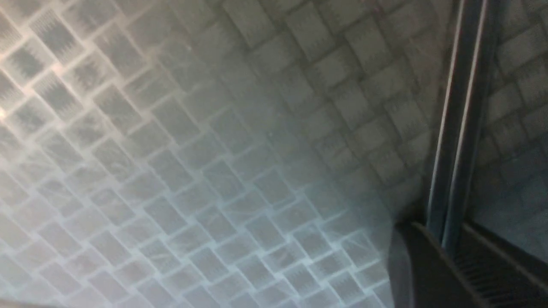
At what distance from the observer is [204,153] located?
3.91 inches

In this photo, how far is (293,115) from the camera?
0.10m

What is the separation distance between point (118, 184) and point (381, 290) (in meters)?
0.09

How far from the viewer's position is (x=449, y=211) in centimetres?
11.3

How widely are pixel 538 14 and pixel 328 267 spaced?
3.39 inches

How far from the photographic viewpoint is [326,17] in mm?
91

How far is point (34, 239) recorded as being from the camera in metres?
0.11

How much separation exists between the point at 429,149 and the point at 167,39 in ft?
0.24

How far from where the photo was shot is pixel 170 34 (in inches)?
3.49

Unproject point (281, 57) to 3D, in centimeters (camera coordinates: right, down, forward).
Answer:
(0.2, -2.4, 9.3)

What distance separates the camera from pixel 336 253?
0.12 meters

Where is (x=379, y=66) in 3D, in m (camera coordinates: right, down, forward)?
(0.026, -0.023, 0.096)

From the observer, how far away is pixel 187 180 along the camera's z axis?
4.08 inches

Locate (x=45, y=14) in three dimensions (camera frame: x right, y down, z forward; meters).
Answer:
(-0.052, -0.032, 0.087)

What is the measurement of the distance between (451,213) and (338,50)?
59mm

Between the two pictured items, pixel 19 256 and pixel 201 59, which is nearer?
pixel 201 59

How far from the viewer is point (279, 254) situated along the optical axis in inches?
4.52

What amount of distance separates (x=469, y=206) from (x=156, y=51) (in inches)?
3.81

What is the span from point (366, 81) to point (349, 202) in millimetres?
35
